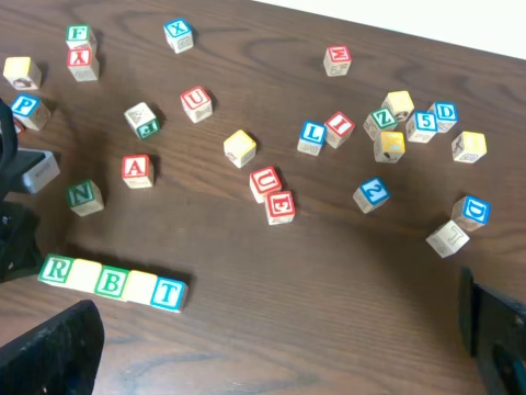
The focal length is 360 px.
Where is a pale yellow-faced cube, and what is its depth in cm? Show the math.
Pixel: (240, 146)
Opposite edges: (230, 136), (249, 160)
Size in the image = √((249 - 230)² + (160 - 136)²) = 31 px
Actual size ≈ 3.8 cm
Depth = focal length · actual size / size in the image = 360 · 3.8 / 31 = 44.1 cm
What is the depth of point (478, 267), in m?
0.44
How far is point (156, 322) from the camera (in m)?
0.39
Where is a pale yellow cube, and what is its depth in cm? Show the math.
Pixel: (399, 100)
Opposite edges: (388, 93), (410, 113)
Size in the image = √((410 - 388)² + (113 - 93)²) = 30 px
Actual size ≈ 4.1 cm
Depth = focal length · actual size / size in the image = 360 · 4.1 / 30 = 49.2 cm
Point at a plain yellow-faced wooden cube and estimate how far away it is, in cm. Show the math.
Pixel: (140, 283)
Opposite edges: (135, 301), (144, 272)
Size in the image = √((144 - 135)² + (301 - 272)²) = 30 px
Actual size ≈ 3.1 cm
Depth = focal length · actual size / size in the image = 360 · 3.1 / 30 = 37.2 cm
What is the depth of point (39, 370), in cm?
6.8
